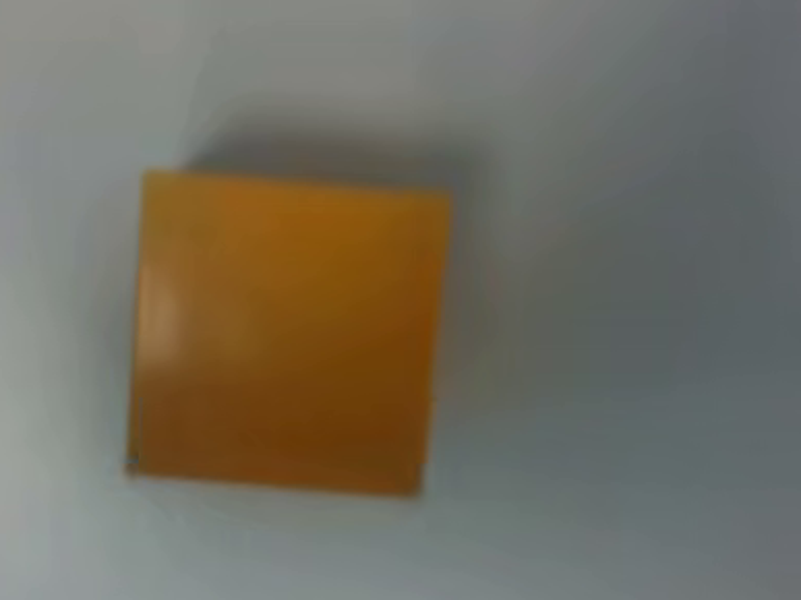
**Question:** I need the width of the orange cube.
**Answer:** 3.8 centimeters

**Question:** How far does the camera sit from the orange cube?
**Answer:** 15.9 centimeters

